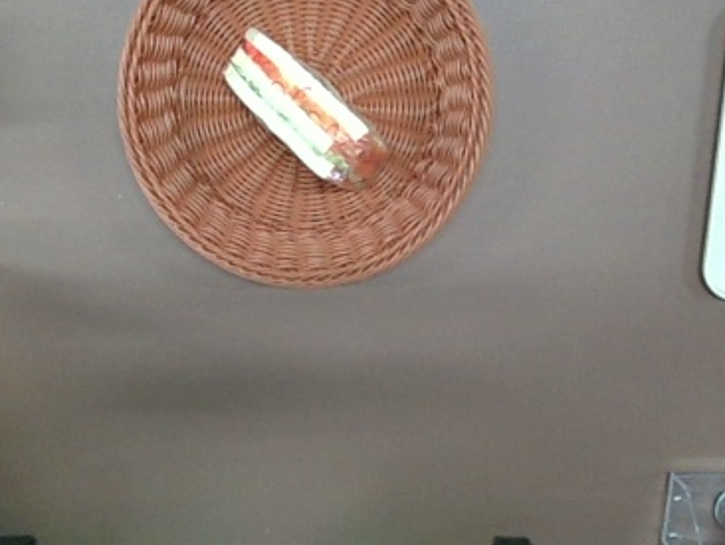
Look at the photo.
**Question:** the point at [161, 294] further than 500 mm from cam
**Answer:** Yes.

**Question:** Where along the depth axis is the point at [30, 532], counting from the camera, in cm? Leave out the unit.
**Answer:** 74.8

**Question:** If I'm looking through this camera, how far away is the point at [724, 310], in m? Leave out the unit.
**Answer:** 0.731

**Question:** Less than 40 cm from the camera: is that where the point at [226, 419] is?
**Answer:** No.

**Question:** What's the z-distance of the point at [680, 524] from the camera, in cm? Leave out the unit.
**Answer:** 78.3

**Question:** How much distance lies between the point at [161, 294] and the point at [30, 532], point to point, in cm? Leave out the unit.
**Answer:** 28.9

